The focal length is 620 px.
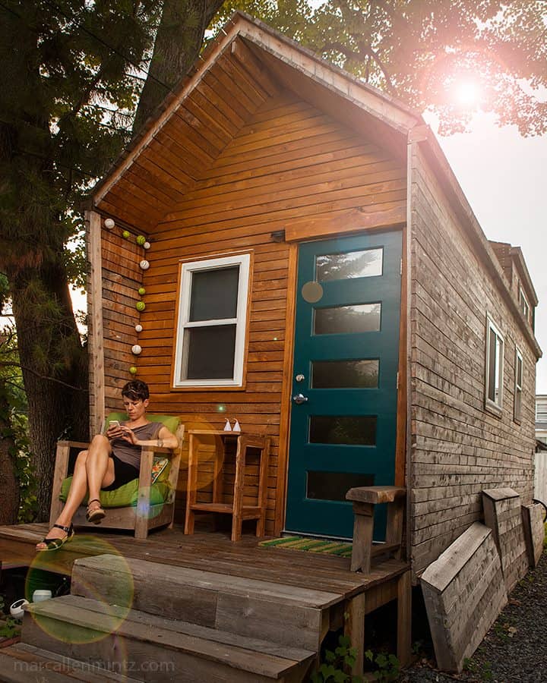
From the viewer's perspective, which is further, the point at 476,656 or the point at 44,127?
the point at 44,127

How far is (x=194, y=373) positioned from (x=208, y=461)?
2.61ft

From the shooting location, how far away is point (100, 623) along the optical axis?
2883 millimetres

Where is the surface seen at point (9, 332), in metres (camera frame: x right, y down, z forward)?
(-2.38, -0.08, 5.59)

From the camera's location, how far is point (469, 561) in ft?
15.5

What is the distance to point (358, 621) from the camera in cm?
316

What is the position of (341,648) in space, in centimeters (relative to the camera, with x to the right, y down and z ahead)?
(33, 151, 305)

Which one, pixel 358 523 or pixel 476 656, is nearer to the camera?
pixel 358 523

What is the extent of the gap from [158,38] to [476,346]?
4923mm

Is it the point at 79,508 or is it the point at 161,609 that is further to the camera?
the point at 79,508

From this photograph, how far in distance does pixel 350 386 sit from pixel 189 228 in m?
2.23

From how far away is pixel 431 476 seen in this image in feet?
14.5

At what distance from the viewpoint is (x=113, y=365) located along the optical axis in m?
5.53

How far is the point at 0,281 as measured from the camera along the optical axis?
5820mm

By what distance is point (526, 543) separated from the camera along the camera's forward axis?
26.8ft

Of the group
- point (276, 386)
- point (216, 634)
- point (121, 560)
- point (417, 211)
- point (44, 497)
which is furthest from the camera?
point (44, 497)

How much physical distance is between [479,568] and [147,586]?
2.97m

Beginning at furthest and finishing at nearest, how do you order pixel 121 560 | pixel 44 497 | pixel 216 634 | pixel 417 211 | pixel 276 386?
1. pixel 44 497
2. pixel 276 386
3. pixel 417 211
4. pixel 121 560
5. pixel 216 634

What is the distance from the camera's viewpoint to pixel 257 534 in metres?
4.76

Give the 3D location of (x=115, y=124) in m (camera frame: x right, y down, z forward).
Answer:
(-1.69, -2.32, 6.62)

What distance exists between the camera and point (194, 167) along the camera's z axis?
5.74 meters

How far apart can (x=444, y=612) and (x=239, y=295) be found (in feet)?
9.59

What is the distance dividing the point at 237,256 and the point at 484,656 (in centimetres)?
363
